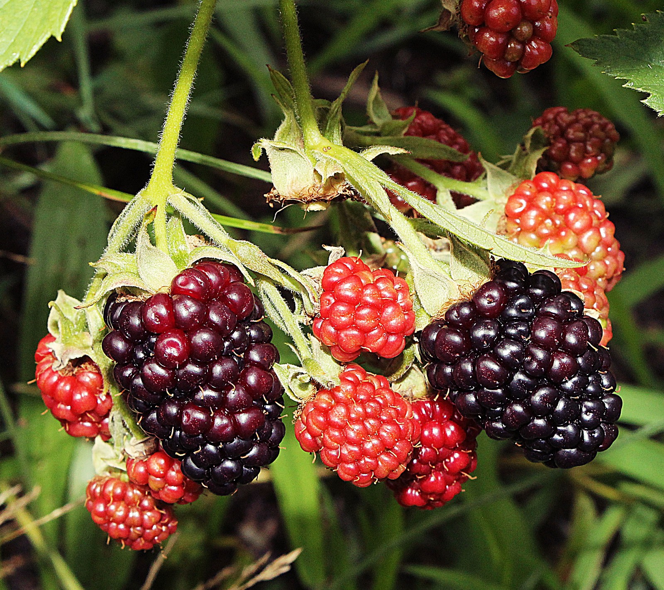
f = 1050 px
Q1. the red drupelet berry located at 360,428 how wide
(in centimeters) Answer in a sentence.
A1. The red drupelet berry located at 360,428 has a width of 1.3 cm.

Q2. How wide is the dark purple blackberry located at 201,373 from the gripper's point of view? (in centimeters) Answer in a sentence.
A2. The dark purple blackberry located at 201,373 is roughly 1.6 cm across.

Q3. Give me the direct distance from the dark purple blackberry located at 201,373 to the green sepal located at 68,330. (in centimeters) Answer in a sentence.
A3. The distance from the dark purple blackberry located at 201,373 to the green sepal located at 68,330 is 2.4 cm.

